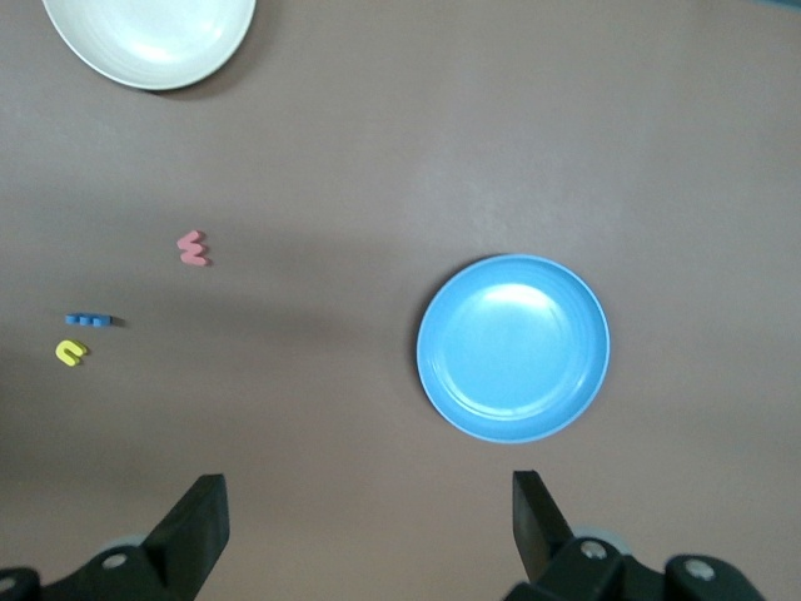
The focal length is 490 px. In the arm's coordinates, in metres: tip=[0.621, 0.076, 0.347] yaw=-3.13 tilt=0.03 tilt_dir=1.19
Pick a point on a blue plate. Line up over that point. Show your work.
Blue plate: at (513, 341)
Spot straight below the gripper: (393, 311)
Gap right in the image ~ 0.126 m
Gap up in the image ~ -0.033 m
Image right, in the arm's axes = (cos(yaw), sin(yaw)) = (cos(-3.13), sin(-3.13)) = (-1.000, -0.012)
Image up, in the arm's axes = (-sin(yaw), cos(yaw)) = (0.012, -1.000)
Move = gap right * image right + gap up * image up = 0.126 * (-1.000, -0.012) + (-0.033) * (0.012, -1.000) = (-0.126, 0.031) m
Goal = tip + move = (0.621, 0.076) + (-0.126, 0.031) = (0.495, 0.107) m
Length of the move = sqrt((-0.126)**2 + 0.031**2) = 0.130 m
Lined up before the move (within 0.02 m)? 0.130 >= 0.02, so no
